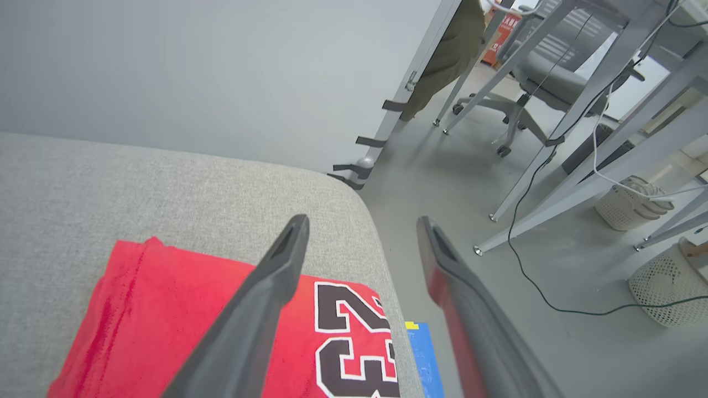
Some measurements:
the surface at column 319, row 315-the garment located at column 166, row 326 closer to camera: garment located at column 166, row 326
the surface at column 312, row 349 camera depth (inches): 8
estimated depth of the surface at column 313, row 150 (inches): 23
